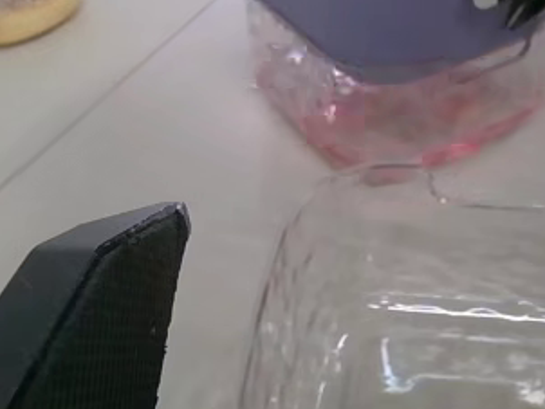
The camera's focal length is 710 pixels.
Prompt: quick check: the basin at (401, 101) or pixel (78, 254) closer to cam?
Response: pixel (78, 254)

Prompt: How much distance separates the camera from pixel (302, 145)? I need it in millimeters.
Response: approx. 392 millimeters

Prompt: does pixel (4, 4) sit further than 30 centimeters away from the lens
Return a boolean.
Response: true

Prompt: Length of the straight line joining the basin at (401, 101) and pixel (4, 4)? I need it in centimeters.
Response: approx. 29.3 centimeters

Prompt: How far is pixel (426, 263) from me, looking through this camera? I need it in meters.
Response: approx. 0.320 meters

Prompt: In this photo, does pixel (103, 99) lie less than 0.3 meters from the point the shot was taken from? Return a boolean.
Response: false

